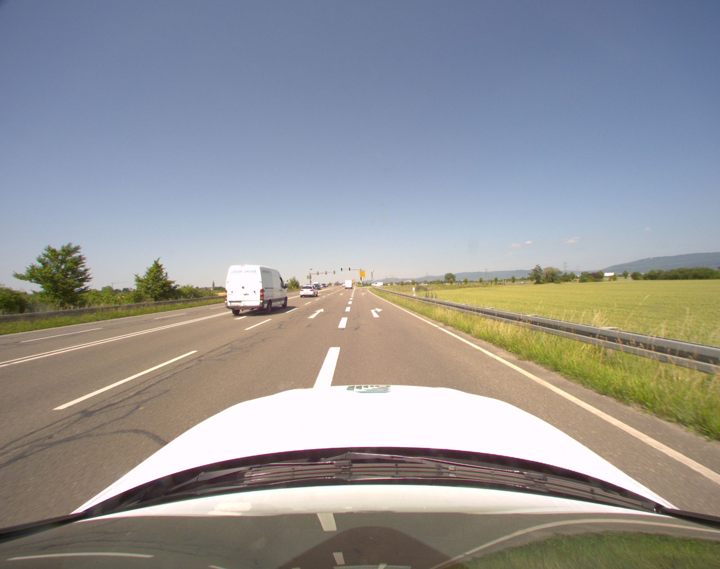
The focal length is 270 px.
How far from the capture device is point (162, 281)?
28790 mm

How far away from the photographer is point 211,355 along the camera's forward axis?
235 inches

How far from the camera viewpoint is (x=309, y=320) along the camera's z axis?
11.7 metres

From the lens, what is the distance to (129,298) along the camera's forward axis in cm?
2548

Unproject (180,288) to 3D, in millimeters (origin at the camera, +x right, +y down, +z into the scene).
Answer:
(-24308, 711, 35495)

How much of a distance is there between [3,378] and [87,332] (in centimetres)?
747

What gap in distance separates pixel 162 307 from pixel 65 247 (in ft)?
25.1

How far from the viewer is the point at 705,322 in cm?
1344

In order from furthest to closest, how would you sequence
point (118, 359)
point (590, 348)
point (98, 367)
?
1. point (118, 359)
2. point (98, 367)
3. point (590, 348)

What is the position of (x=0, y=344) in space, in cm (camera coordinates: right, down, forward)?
(-1207, 199, 891)

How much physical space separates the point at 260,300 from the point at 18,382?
8.97 meters

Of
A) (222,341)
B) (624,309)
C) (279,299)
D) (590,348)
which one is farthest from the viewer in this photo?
(624,309)

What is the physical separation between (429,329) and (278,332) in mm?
5011

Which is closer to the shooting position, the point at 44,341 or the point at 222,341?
the point at 222,341

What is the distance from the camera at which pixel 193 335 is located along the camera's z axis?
8531mm

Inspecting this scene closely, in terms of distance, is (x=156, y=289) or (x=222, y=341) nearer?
(x=222, y=341)

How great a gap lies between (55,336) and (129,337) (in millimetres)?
4162

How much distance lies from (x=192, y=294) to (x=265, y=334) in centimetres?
3119

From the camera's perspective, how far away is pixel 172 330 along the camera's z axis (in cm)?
970

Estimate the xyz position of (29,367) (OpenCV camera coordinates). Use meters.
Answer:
(-6.64, 1.65, 5.33)

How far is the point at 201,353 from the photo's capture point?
6.22m

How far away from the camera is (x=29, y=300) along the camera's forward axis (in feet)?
56.5

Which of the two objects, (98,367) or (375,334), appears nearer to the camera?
(98,367)
